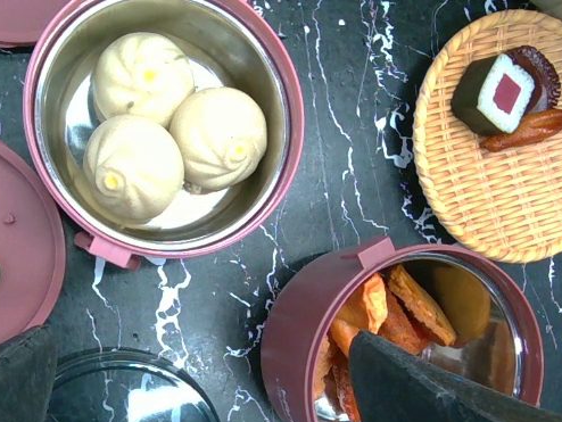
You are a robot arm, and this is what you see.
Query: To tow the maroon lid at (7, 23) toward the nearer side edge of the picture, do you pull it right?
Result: No
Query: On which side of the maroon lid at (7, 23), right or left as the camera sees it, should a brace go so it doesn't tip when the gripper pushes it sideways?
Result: Left
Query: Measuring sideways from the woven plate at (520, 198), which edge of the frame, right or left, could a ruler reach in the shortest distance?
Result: Right
